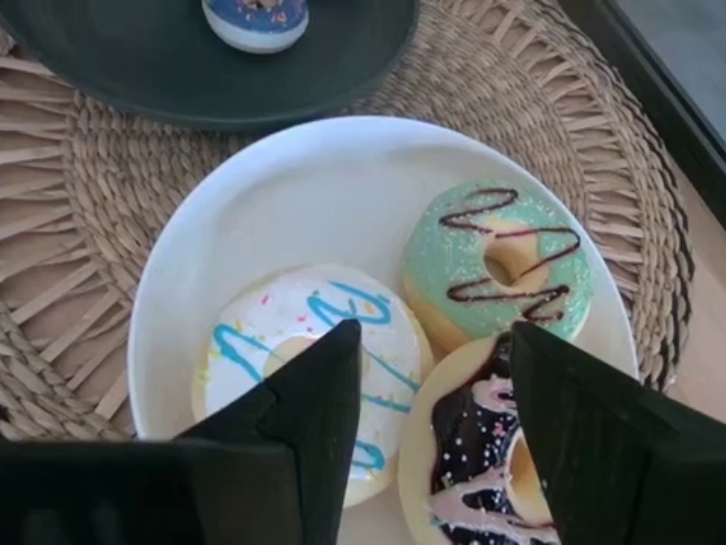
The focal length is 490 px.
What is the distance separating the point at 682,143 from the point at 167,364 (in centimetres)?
30.7

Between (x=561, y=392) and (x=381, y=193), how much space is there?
6.22 inches

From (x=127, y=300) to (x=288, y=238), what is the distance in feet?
0.216

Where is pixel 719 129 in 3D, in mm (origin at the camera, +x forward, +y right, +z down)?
(291, 221, -89)

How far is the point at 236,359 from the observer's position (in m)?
0.157

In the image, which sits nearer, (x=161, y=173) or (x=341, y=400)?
(x=341, y=400)

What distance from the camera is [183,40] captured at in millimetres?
240

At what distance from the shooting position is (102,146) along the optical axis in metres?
0.218

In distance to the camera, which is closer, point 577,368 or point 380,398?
point 577,368

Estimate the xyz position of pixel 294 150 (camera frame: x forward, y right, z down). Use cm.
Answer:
(20.9, -2.9, -5.1)

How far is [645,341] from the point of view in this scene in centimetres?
23.1

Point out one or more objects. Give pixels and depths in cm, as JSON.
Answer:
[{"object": "green donut", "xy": [501, 273], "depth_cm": 20.2}, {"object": "white plate", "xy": [209, 227], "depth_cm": 19.4}]

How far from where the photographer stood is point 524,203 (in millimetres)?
208

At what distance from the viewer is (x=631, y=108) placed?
0.296 m

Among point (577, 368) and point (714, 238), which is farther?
point (714, 238)

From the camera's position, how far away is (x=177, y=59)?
0.768ft

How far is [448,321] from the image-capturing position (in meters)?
0.184

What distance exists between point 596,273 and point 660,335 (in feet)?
0.199
